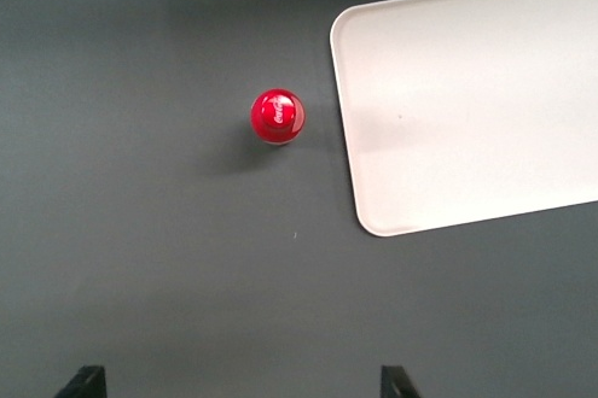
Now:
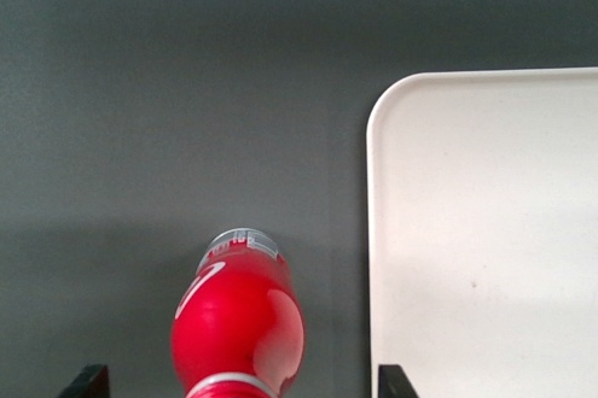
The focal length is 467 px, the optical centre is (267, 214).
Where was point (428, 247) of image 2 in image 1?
[372, 99]
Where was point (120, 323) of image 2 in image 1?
[215, 158]
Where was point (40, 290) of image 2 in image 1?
[174, 144]
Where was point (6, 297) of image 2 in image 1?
[157, 150]
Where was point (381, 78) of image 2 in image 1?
[335, 13]
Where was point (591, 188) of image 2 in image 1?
[457, 56]
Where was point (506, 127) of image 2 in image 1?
[405, 29]
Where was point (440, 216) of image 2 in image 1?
[376, 81]
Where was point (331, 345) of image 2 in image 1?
[327, 158]
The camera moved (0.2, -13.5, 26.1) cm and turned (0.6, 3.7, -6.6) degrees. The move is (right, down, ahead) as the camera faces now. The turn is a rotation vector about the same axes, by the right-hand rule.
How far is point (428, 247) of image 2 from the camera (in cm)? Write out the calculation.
In image 1: (372, 99)
Lens distortion: small
Corrected for the turn = (372, 99) rotated by (-0.6, -3.7, 6.6) degrees = (353, 117)
Shift in y = 117 - 247 = -130 px
Pixels from centre = 117 - 214 = -97 px
Depth = (focal length * move down - pixels from centre * move ahead) / shift = (467 * (-13.5) - (-97) * 26.1) / (-130) = (-6304.5 - (-2531.7)) / (-130) = -3772.8 / (-130) = 29.0 cm
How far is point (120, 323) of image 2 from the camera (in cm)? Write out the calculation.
In image 1: (215, 158)
Lens distortion: small
Corrected for the turn = (215, 158) rotated by (-0.6, -3.7, 6.6) degrees = (191, 155)
Shift in y = 155 - 323 = -168 px
Pixels from centre = 155 - 214 = -59 px
Depth = (focal length * move down - pixels from centre * move ahead) / shift = (467 * (-13.5) - (-59) * 26.1) / (-168) = (-6304.5 - (-1539.9)) / (-168) = -4764.6 / (-168) = 28.4 cm
